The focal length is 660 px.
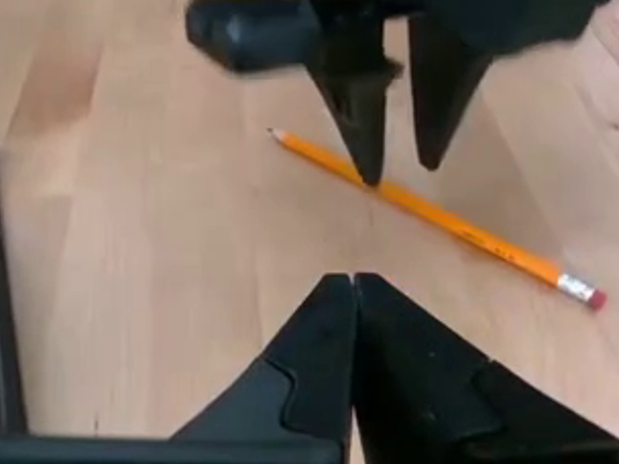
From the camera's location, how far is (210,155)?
359 mm

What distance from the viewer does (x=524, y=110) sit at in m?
0.383

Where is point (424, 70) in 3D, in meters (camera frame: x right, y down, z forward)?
(0.053, -0.075, 0.305)

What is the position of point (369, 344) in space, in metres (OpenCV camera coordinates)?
(0.008, 0.014, 0.086)

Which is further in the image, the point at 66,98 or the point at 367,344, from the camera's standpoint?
the point at 66,98

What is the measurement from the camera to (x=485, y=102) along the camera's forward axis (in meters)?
0.388

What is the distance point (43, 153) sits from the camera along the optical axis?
0.362m

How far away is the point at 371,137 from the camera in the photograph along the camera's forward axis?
0.952 ft

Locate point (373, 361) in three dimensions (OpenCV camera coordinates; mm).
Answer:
(8, 16, 86)

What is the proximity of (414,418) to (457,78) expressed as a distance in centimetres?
24.7

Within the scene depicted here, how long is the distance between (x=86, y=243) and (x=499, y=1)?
0.214m

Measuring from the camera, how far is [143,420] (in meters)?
0.252

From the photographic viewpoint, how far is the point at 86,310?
11.32 inches

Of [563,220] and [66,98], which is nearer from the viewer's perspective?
[563,220]

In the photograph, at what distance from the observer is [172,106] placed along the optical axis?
1.277 ft

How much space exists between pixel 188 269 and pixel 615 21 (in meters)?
0.340

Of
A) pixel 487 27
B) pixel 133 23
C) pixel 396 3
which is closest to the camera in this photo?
pixel 487 27

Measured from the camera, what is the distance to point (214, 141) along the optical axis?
14.46 inches

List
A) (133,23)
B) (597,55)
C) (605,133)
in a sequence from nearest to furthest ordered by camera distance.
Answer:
(605,133) → (597,55) → (133,23)

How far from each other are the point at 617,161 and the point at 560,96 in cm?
6.0

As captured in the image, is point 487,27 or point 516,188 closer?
point 487,27

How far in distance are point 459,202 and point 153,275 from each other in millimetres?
153

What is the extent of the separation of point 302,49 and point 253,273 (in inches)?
4.44
